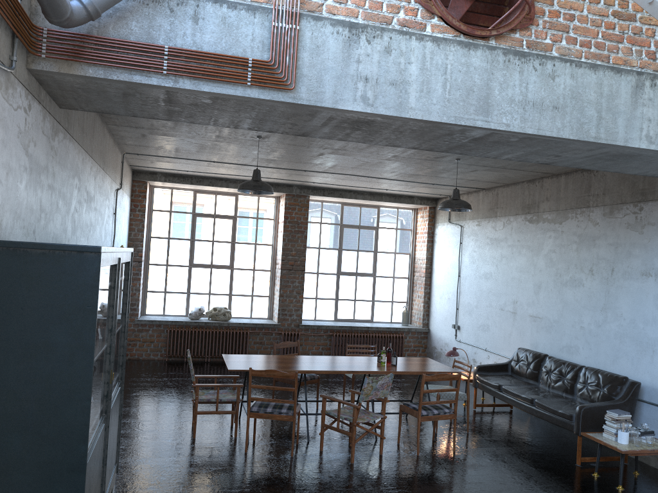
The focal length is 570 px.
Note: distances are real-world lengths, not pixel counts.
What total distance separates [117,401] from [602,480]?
5289mm

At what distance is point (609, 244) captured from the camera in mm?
7942

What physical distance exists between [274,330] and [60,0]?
9832mm

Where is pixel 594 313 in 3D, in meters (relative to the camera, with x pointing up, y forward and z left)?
(-0.96, 8.14, -3.79)

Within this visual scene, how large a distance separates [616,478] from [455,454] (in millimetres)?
1801

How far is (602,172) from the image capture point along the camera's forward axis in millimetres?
8164

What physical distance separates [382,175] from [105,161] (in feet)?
15.9

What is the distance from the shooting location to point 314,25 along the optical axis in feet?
13.8

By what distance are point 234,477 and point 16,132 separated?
13.0 feet

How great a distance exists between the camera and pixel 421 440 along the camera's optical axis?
24.5ft

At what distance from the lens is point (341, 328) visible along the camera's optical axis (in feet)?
42.0

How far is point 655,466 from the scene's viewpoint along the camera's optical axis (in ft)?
22.8

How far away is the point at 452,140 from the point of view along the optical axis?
5.06 m

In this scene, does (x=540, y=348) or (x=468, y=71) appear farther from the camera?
(x=540, y=348)

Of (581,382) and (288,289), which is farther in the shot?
(288,289)

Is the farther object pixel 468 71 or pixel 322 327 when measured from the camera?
pixel 322 327

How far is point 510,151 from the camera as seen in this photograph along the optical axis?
5.38 m

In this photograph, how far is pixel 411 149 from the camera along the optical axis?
26.0 feet

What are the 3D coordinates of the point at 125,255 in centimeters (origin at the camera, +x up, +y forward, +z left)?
(-8, 497, 177)

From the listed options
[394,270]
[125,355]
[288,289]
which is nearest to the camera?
[125,355]

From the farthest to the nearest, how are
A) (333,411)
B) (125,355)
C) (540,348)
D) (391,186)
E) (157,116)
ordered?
1. (391,186)
2. (540,348)
3. (333,411)
4. (125,355)
5. (157,116)

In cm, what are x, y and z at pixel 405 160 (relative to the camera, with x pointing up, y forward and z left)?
(133, 874, -118)

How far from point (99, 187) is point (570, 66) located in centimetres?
562
